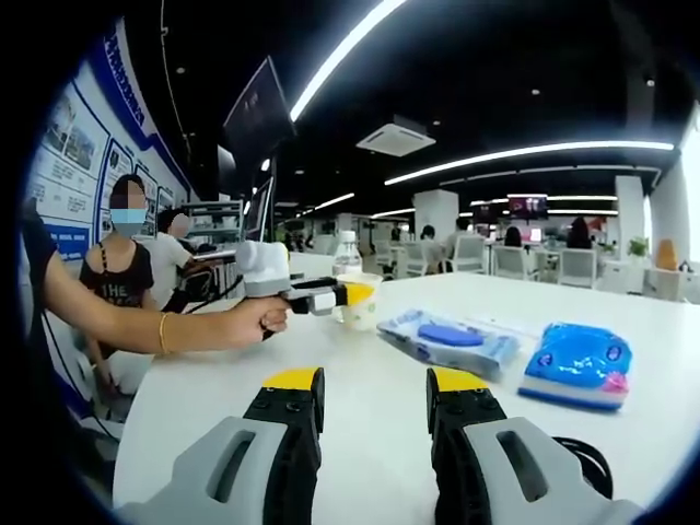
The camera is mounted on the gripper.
(1) Give the range difference of pixel <559, 301> relative to the bench at pixel <372, 394>. In meters, please.
Solution: 0.29m
(2) The bench at pixel <372, 394> from pixel <405, 184>, distance? In meters, please.
Solution: 5.29m
(3) How much further from the camera does pixel <391, 164> appear to be than pixel <301, 139>? In meters, please.
Solution: 1.14m
(4) Would you say pixel <502, 183> lies more than 6m from where the camera is? True or false?
Solution: false
